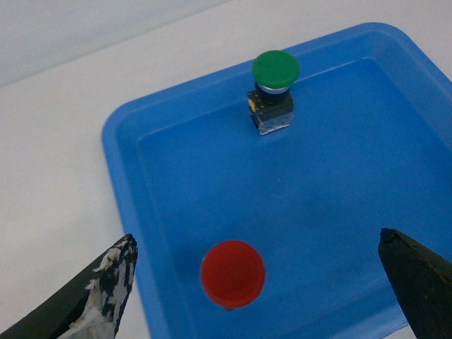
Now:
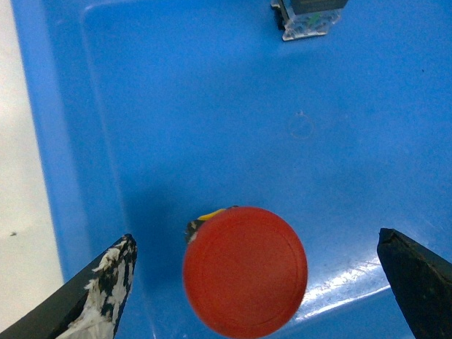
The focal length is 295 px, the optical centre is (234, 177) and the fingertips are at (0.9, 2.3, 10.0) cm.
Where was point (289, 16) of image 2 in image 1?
[259, 122]
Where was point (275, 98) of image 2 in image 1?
[259, 172]
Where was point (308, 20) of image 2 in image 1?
[273, 121]
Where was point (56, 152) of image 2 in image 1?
[132, 225]
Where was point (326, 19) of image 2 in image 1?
[285, 118]
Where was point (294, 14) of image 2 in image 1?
[261, 122]
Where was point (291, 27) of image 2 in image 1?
[263, 127]
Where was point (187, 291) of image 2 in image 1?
[203, 286]
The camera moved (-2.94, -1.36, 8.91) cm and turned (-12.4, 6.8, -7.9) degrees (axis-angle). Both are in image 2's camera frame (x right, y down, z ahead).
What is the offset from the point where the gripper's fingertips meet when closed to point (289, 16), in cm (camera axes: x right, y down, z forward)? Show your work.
Match in image 1: (259, 122)
Lens distortion: small
With the camera's turn undone = (259, 122) rotated by (12.4, -6.8, 7.9) degrees = (237, 54)
Shift in x = 237 - 289 = -52 px
Pixels from centre = 237 - 234 = 3 px
Depth = (focal length * move right - pixels from centre * move ahead) / shift = (295 * (-2.94) - 3 * 8.91) / (-52) = (-867.3 - 26.73) / (-52) = -894.03 / (-52) = 17.2 cm
Right of the camera = (x - centre x) * depth / focal length = (289 - 234) * 17.2 / 295 = 3.2 cm
Down from the camera = (y - centre y) * depth / focal length = (16 - 177) * 17.2 / 295 = -9.4 cm
From the fingertips = (right, down, depth) - fingertips = (3.2, -9.4, 17.2) - (0.9, 2.3, 10.0) = (2.3, -11.7, 7.2) cm
Would the fingertips close on that exact spot? no
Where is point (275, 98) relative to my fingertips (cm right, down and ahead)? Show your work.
Match in image 1: (259, 172)
Lens distortion: small
With the camera's turn undone = (259, 172) rotated by (12.4, -6.8, 7.9) degrees = (229, 108)
Shift in x = 229 - 275 = -46 px
Pixels from centre = 229 - 234 = -5 px
Depth = (focal length * move right - pixels from centre * move ahead) / shift = (295 * (-2.94) - (-5) * 8.91) / (-46) = (-867.3 - (-44.55)) / (-46) = -822.75 / (-46) = 17.9 cm
Right of the camera = (x - centre x) * depth / focal length = (275 - 234) * 17.9 / 295 = 2.5 cm
Down from the camera = (y - centre y) * depth / focal length = (98 - 177) * 17.9 / 295 = -4.8 cm
From the fingertips = (right, down, depth) - fingertips = (2.5, -4.8, 17.9) - (0.9, 2.3, 10.0) = (1.6, -7.1, 7.9) cm
Would the fingertips close on that exact spot? no
